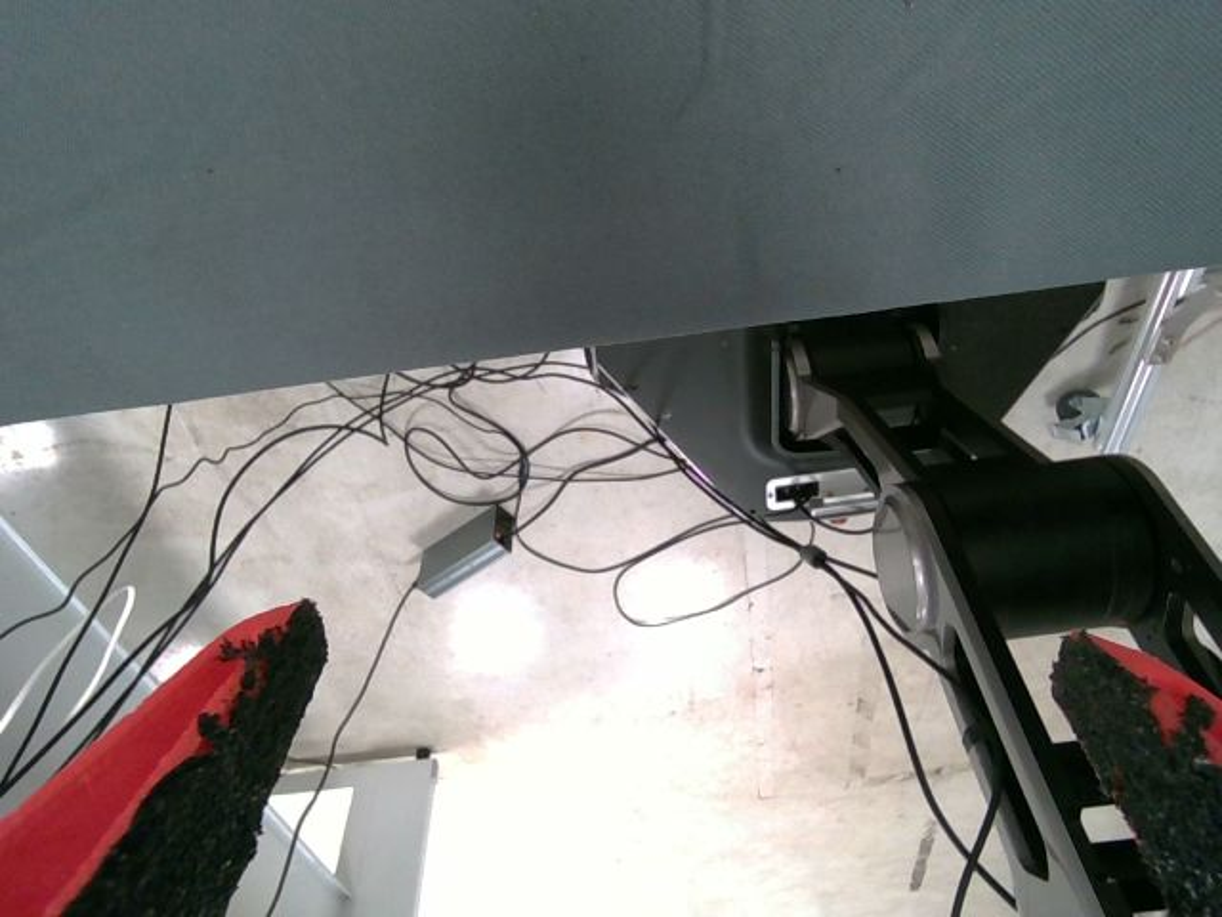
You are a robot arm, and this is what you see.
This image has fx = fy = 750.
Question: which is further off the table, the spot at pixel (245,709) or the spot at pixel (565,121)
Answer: The spot at pixel (245,709).

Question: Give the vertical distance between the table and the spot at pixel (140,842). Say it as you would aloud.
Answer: One hundred sixty-three millimetres.

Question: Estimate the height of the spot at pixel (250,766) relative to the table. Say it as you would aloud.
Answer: One hundred fifty-one millimetres.

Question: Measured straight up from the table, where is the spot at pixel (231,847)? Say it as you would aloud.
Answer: One hundred fifty-seven millimetres.

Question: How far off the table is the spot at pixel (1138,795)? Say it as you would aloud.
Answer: One hundred fifty-eight millimetres.

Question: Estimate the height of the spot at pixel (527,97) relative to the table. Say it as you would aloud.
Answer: Zero millimetres.

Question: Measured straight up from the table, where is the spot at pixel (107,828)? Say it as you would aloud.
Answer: One hundred sixty-two millimetres.

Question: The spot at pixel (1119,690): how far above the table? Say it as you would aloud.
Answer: One hundred forty-eight millimetres.

